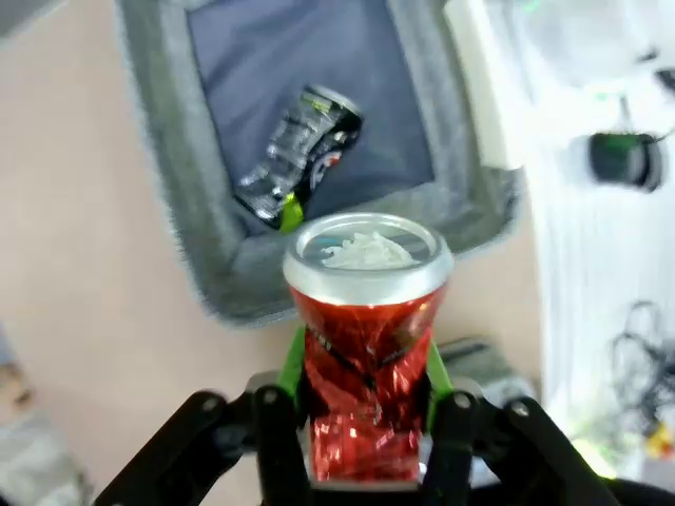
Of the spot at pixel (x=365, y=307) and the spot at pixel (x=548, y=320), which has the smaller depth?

the spot at pixel (x=365, y=307)

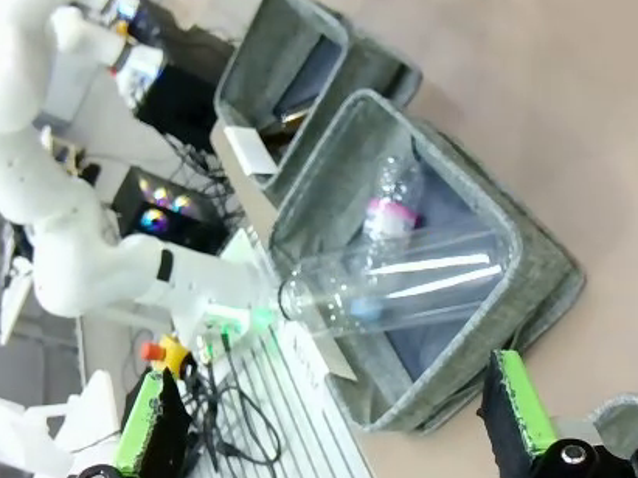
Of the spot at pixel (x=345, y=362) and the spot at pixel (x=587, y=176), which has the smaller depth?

the spot at pixel (x=587, y=176)

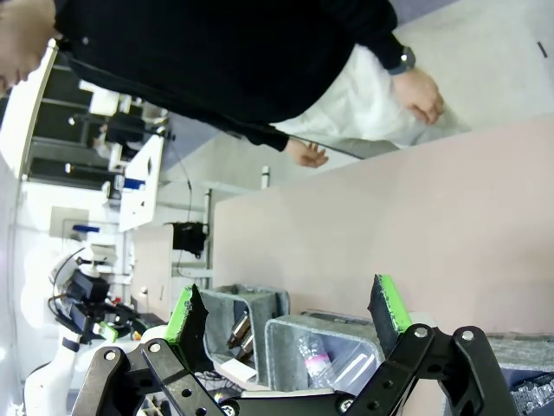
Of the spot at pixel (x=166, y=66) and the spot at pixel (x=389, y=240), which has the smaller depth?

the spot at pixel (x=166, y=66)

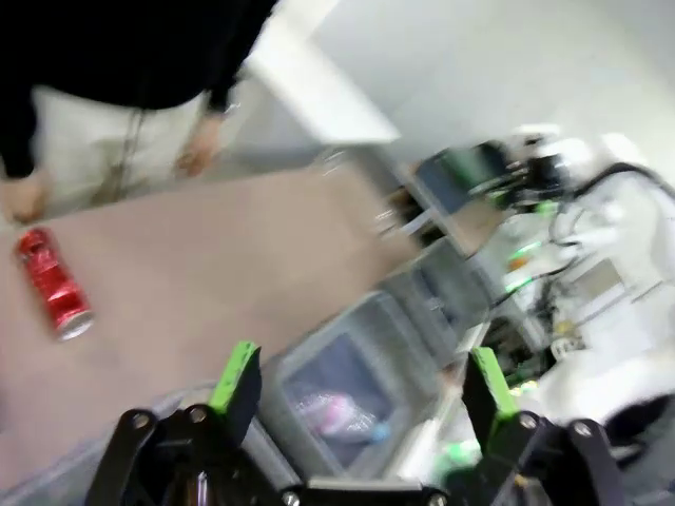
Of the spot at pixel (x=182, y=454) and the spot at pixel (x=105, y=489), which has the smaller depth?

the spot at pixel (x=105, y=489)

